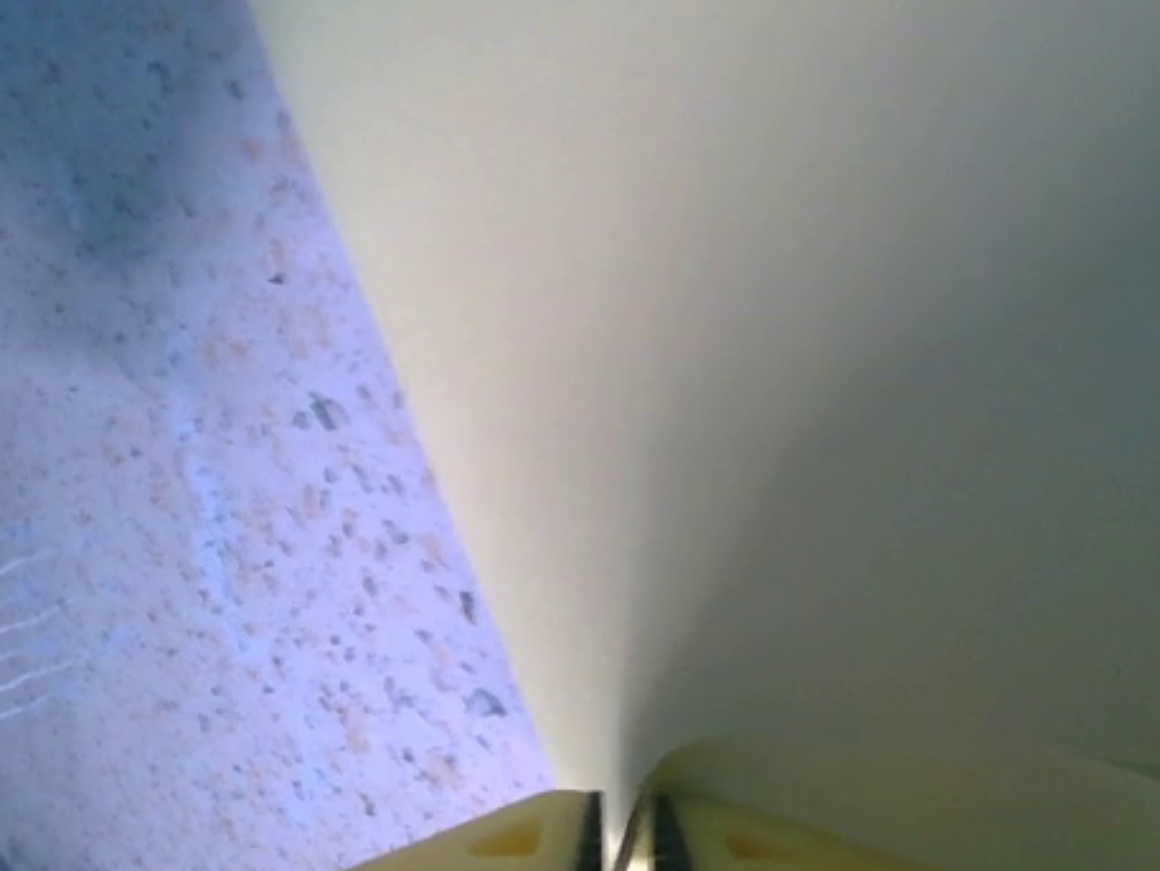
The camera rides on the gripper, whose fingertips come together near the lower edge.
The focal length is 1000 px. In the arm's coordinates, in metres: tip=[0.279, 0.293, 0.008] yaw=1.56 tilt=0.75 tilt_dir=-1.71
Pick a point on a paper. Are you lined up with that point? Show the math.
Paper: pixel (948, 311)
Where the gripper would land if lowered vertically: (642, 835)
Offset right in the image ≈ 0.024 m
Offset up in the image ≈ 0.053 m
Image right, in the arm's axes = (cos(yaw), sin(yaw)) = (cos(1.56), sin(1.56)) = (0.011, 1.000)
Image up, in the arm's axes = (-sin(yaw), cos(yaw)) = (-1.000, 0.011)
Move = offset right · image right + offset up · image up = 0.024 · (0.011, 1.000) + 0.053 · (-1.000, 0.011) = (-0.053, 0.025) m
Target = tip + move = (0.279, 0.293) + (-0.053, 0.025) = (0.226, 0.318) m
Distance to move = √((-0.053)² + 0.025²) = 0.059 m
Lined up (within 0.02 m)? 0.059 ≥ 0.02, so no
